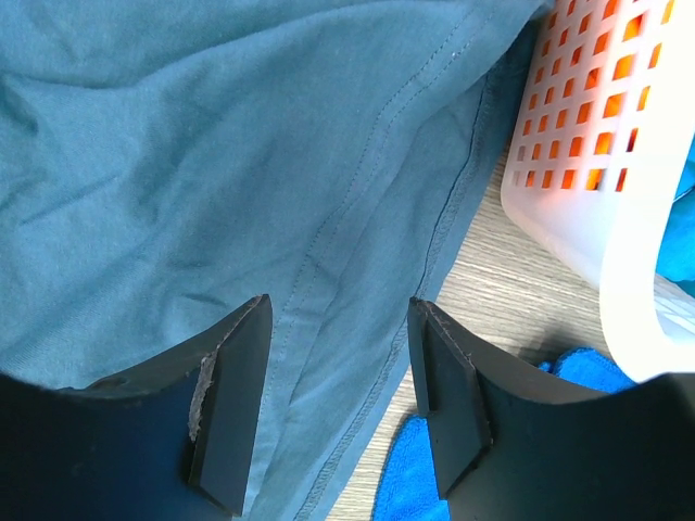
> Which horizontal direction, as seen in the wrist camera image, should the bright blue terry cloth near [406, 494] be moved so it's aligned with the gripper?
left
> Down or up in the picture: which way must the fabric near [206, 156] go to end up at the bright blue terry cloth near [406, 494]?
down
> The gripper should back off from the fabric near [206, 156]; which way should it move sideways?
right
